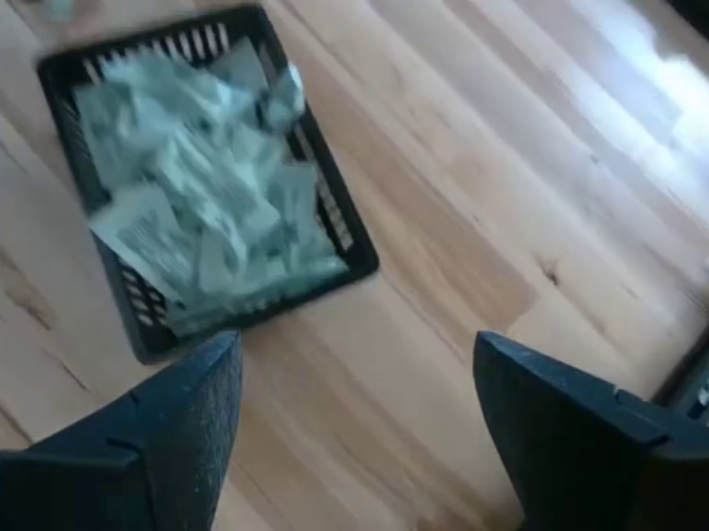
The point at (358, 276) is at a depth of 0.218 meters.
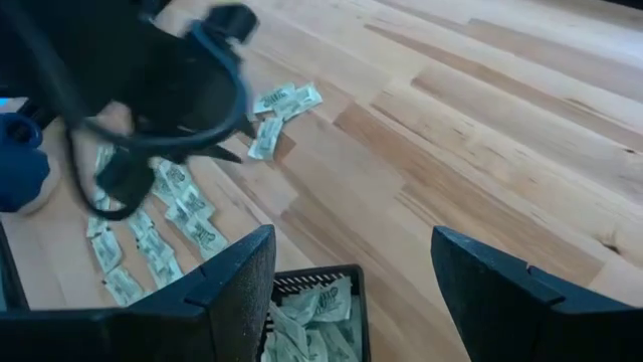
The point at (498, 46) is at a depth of 0.364 meters.
